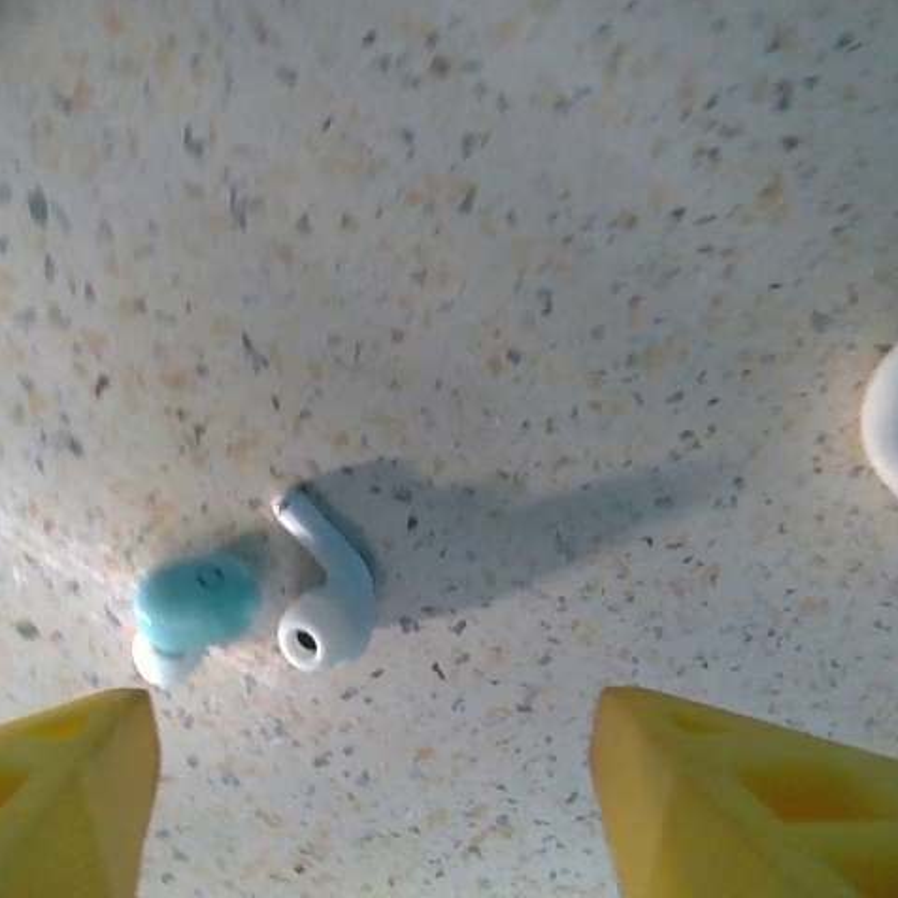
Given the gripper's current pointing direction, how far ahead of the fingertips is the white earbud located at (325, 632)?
3.0 centimetres
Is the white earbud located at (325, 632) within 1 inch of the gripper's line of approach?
yes
